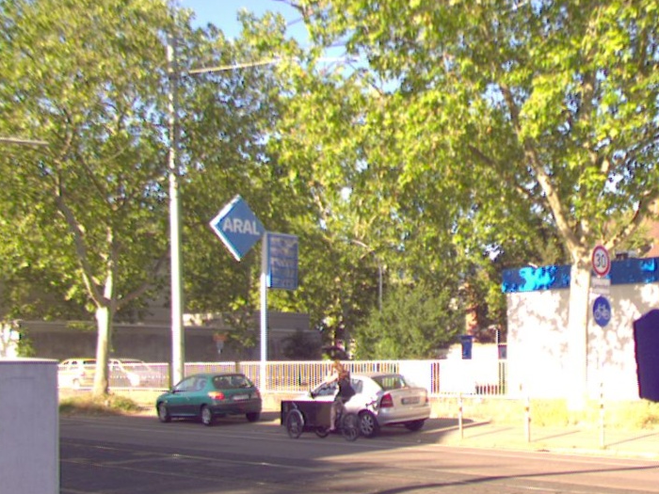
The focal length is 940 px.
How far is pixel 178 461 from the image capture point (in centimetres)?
1421

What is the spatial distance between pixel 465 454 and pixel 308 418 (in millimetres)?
4998

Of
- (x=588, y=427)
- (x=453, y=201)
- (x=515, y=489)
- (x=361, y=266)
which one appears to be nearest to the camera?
(x=515, y=489)

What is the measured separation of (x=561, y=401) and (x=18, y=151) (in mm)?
18629

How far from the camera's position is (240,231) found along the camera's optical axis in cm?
3161

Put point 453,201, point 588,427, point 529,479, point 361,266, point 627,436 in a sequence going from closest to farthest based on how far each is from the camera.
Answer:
point 529,479, point 627,436, point 588,427, point 453,201, point 361,266

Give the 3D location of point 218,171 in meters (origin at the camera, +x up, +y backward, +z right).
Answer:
(2.65, -36.45, -3.98)

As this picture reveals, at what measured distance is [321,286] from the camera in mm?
61316

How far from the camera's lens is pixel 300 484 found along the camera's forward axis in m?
11.0

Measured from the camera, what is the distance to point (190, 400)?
1049 inches

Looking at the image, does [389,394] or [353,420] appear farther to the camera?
[389,394]

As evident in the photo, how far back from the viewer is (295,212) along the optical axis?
33467 millimetres

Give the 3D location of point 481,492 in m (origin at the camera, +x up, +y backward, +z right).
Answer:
(-2.58, -9.89, 1.65)

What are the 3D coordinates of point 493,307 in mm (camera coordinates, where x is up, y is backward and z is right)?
(-3663, -58698, 10444)

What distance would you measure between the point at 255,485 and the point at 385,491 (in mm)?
1855

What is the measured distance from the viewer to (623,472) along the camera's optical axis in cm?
1242

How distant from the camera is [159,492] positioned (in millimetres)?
10570

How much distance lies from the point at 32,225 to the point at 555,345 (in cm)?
1945

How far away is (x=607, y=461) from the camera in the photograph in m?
14.9

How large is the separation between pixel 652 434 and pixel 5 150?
2239cm

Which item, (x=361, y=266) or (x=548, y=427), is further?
(x=361, y=266)

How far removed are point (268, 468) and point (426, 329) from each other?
735 inches

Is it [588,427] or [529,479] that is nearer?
[529,479]
